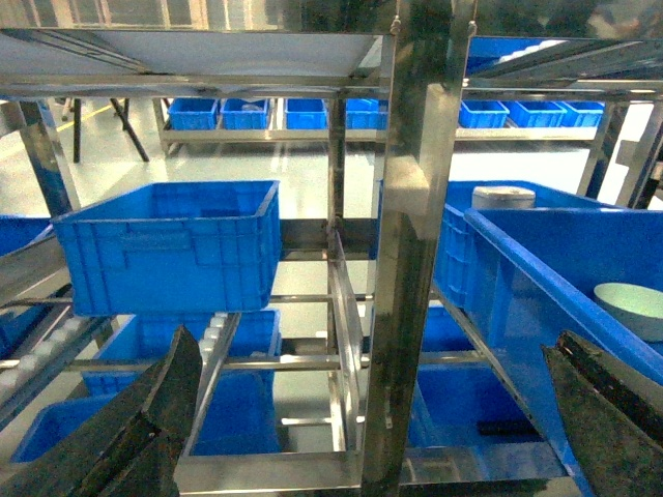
**Question:** Could you tell me how far apart pixel x=458, y=83 and pixel x=434, y=54 really are?
**Answer:** 21 mm

**Question:** Pixel x=160, y=379 from pixel x=296, y=246, distance?
**Answer:** 995 mm

**Question:** Could you tell me how far apart pixel x=353, y=300 and pixel x=27, y=256 really are?
**Answer:** 699 mm

**Question:** For my depth test, please say which of pixel x=160, y=379 and pixel x=27, y=256 is the farther object.
**Answer:** pixel x=27, y=256

**Question:** I'd like the distance from the camera to pixel x=458, y=83.
**Answer:** 220 mm

**Question:** What's the distance from my viewpoint to pixel x=296, y=246?
**Answer:** 1073 mm

**Question:** How far does pixel x=434, y=54 lie from the point of view of this shot?
**Answer:** 210 mm

**Question:** distance from camera to pixel x=353, y=300?
**Answer:** 753 mm

